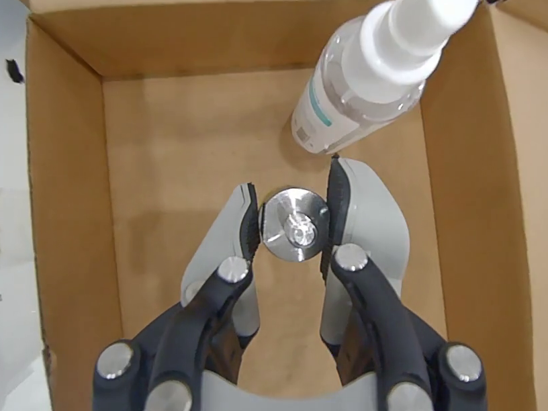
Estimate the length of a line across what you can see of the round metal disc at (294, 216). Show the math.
Real size: about 2.6 cm
Edges: (294, 187), (294, 261)
Size in pixels = 261 - 187 = 74 px
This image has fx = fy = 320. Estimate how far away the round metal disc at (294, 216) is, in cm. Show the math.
Depth = focal length * real size / size in pixels = 320 * 2.6 / 74 = 11.2 cm
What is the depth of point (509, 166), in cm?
15.9
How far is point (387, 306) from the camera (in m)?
0.08
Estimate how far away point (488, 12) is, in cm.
15.7
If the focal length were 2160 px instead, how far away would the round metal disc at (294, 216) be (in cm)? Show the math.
Depth = focal length * real size / size in pixels = 2160 * 2.6 / 74 = 75.9 cm
